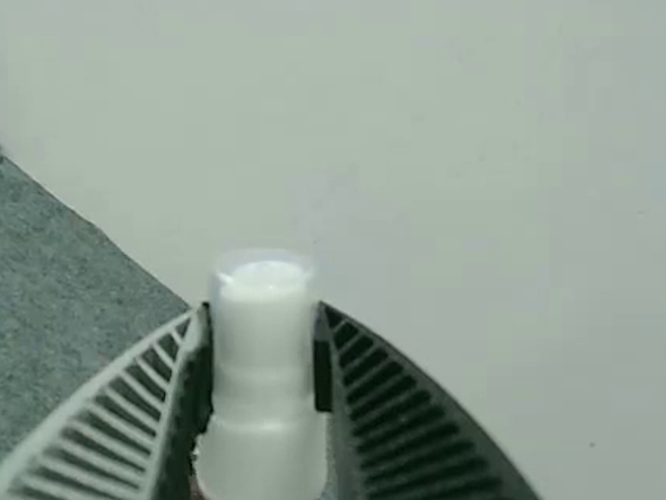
The 3D distance between the point at (x=463, y=492) and the point at (x=540, y=161) comes to 446 millimeters.
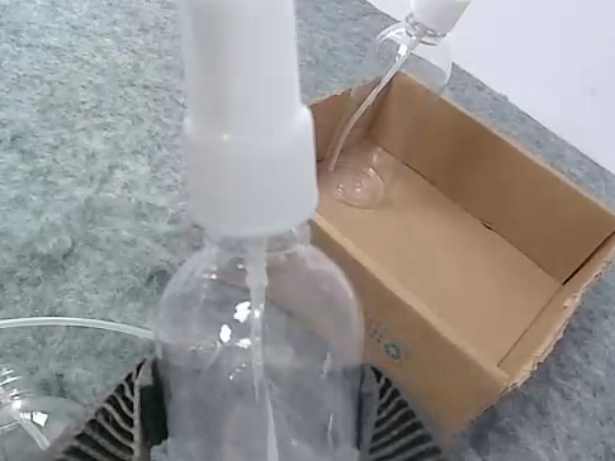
The 3D distance between the point at (x=41, y=305) and the point at (x=337, y=346) comes to 160 millimeters.
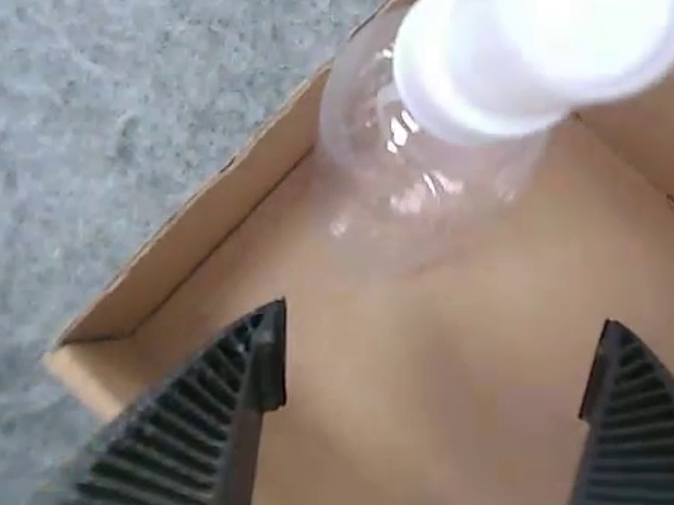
The 3D distance between the point at (x=170, y=301) and the point at (x=295, y=337) comes to 37 millimeters.
